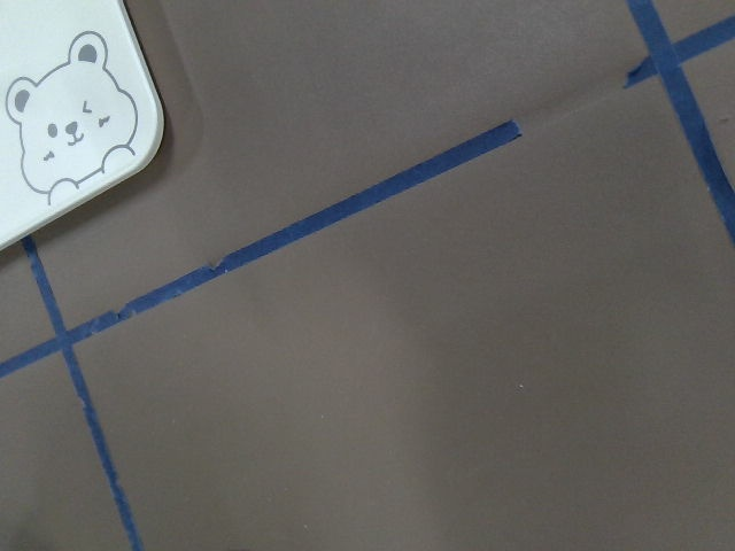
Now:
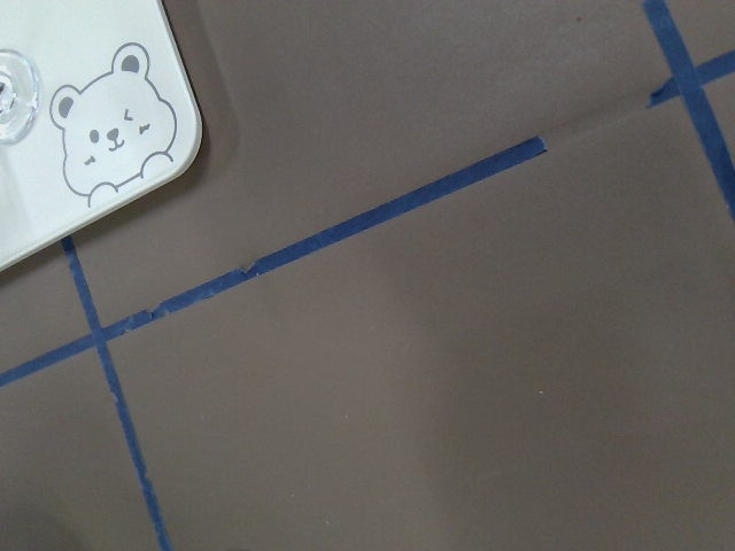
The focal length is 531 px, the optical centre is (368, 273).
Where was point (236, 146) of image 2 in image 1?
[200, 137]
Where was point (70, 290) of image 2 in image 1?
[33, 293]
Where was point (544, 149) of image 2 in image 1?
[519, 134]
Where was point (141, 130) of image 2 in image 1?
[101, 122]
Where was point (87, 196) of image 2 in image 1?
[47, 194]
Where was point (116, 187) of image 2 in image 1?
[76, 183]
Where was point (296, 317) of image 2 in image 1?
[268, 314]
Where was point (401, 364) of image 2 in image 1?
[377, 360]
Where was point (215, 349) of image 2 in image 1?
[185, 350]
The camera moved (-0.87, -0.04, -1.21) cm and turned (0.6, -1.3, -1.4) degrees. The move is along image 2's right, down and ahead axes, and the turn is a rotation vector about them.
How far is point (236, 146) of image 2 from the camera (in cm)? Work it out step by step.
Same point in image 1: (200, 137)
Lens distortion: small
With the camera's turn undone = (200, 137) rotated by (-0.6, 1.3, 1.4) degrees = (217, 140)
Disparity in x = 217 - 236 = -19 px
Pixels from centre = 217 - 368 = -151 px
Depth = (focal length * move right - pixels from centre * move ahead) / disparity = (531 * (-0.87) - (-151) * (-1.21)) / (-19) = (-461.97 - 182.71) / (-19) = -644.68 / (-19) = 33.9 cm
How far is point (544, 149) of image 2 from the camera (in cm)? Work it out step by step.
Same point in image 1: (519, 134)
Lens distortion: small
With the camera's turn undone = (519, 134) rotated by (-0.6, 1.3, 1.4) degrees = (535, 143)
Disparity in x = 535 - 544 = -9 px, too small to triangulate
Estimated depth ~ 28.3 cm
